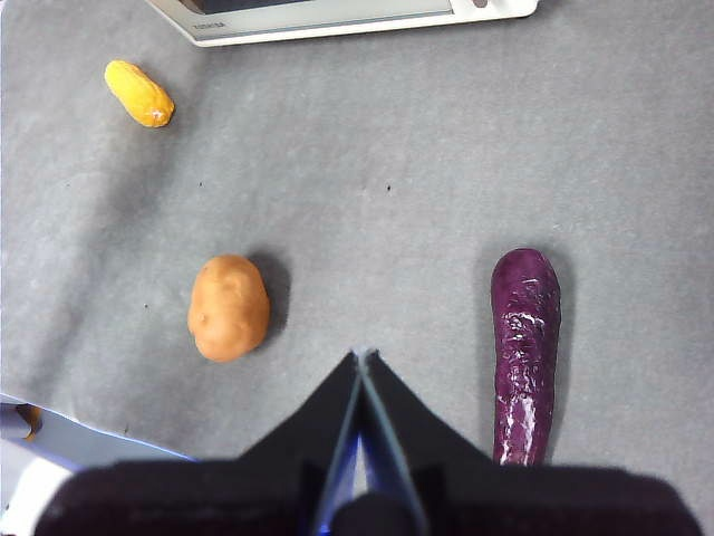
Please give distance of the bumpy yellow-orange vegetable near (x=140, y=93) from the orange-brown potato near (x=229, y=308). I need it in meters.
0.301 m
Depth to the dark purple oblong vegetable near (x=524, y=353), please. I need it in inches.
12.2 in
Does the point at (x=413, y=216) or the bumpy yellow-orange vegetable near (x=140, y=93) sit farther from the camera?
the bumpy yellow-orange vegetable near (x=140, y=93)
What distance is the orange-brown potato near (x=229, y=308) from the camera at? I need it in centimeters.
39.9 cm
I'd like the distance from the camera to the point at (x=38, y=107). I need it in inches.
27.5 in
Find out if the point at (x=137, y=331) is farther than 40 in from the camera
nope
